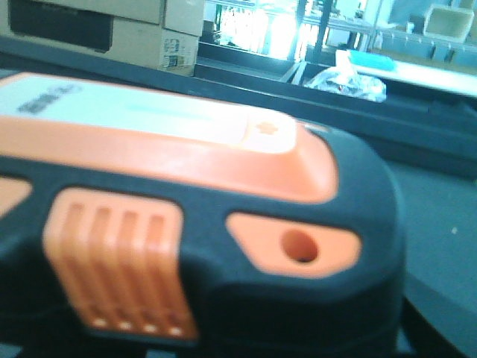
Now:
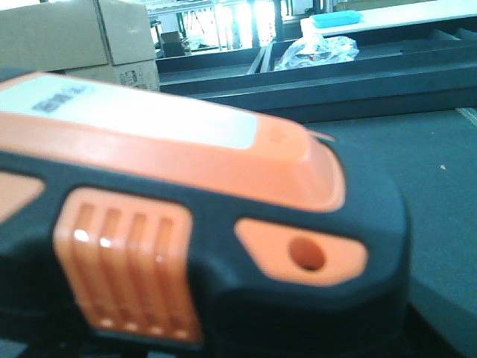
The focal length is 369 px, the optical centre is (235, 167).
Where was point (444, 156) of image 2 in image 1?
[456, 221]
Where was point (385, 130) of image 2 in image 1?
[404, 178]
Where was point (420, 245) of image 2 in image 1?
hidden
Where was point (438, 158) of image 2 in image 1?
[451, 221]
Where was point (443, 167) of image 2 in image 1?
[453, 231]
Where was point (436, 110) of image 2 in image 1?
[455, 175]
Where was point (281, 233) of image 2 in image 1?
moved
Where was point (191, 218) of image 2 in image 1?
moved
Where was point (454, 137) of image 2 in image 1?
[468, 206]
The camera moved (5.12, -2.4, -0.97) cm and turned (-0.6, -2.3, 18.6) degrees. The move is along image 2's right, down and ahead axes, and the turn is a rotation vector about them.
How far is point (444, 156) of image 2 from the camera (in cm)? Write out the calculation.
In image 1: (456, 221)
Lens distortion: small
Corrected for the turn = (456, 221) rotated by (0.6, 2.3, -18.6) degrees = (482, 141)
Disparity in x = 482 - 444 = 38 px
Pixels from centre = 482 - 235 = 247 px
Depth = (focal length * move right - pixels from centre * move ahead) / disparity = (369 * 5.12 - 247 * (-0.97)) / 38 = (1889.28 - (-239.59)) / 38 = 2128.87 / 38 = 56.0 cm
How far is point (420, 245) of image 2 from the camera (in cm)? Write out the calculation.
In image 1: hidden, so can't triangulate
Estimated depth: about 41.5 cm
